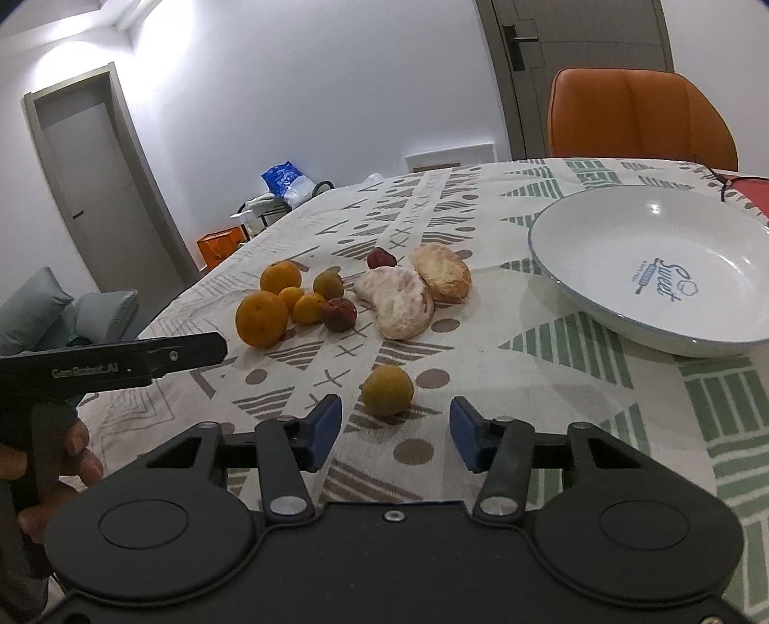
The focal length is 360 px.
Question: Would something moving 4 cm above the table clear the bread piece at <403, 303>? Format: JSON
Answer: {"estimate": true}

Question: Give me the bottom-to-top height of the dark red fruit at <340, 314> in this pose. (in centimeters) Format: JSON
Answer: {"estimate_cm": 1.6}

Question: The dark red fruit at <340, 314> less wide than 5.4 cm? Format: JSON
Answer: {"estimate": true}

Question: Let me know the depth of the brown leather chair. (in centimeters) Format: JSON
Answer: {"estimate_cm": 57.0}

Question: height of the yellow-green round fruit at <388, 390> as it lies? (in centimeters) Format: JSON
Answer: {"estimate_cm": 2.0}

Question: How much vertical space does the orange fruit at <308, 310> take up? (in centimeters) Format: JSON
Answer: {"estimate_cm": 1.6}

